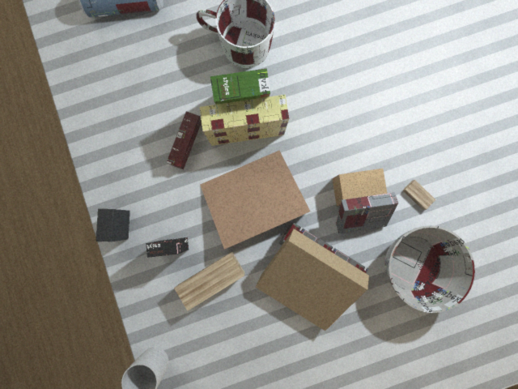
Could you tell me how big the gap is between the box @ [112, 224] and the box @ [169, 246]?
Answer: 54 millimetres
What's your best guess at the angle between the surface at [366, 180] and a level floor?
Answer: 0°
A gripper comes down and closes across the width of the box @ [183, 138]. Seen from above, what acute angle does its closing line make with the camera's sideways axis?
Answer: 16°
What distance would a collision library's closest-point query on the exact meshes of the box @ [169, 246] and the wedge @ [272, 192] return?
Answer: 55 millimetres
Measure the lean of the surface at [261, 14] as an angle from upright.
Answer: 3°
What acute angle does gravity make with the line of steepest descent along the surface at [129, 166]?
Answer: 90°
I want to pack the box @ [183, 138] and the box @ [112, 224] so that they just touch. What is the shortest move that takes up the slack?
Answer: 105 millimetres
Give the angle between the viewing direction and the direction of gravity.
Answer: 4°
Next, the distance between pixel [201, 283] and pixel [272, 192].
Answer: 189 millimetres
